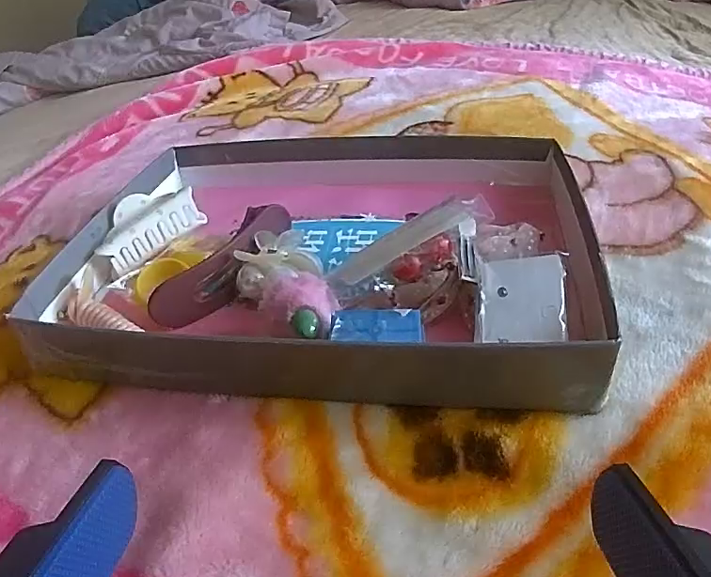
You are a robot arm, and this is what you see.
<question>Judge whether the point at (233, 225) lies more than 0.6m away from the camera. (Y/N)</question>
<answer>N</answer>
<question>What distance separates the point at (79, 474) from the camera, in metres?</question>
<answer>I'd say 0.243m.</answer>
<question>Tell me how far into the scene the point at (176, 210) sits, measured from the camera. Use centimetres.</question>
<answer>Maybe 35.4cm.</answer>
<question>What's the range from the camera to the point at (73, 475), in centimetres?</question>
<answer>Roughly 24.3cm.</answer>
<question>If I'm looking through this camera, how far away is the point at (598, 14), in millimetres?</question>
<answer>It's about 1078mm away.</answer>
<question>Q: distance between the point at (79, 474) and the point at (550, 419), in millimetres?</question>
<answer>The distance is about 220mm.</answer>
